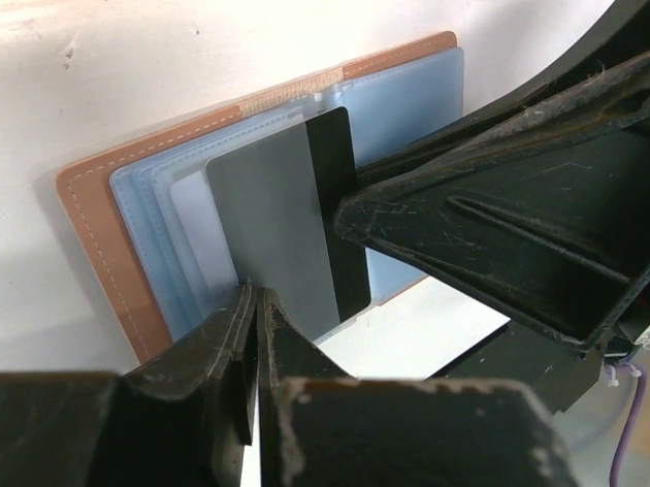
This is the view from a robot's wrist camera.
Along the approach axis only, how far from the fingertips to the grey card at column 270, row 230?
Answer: It's 1.9cm.
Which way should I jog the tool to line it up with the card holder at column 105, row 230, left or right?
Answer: For the card holder at column 105, row 230, it's left.
